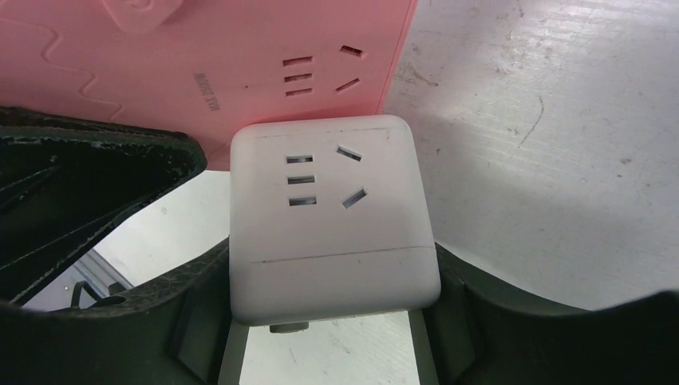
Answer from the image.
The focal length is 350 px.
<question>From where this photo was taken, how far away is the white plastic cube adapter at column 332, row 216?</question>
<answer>9.3cm</answer>
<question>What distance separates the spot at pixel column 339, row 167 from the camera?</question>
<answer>10.0cm</answer>
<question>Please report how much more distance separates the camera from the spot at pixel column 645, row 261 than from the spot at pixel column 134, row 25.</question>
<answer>5.0cm</answer>
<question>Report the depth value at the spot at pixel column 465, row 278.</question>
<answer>8.8cm</answer>
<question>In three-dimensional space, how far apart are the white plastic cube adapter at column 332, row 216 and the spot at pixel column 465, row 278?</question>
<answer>3.8cm</answer>
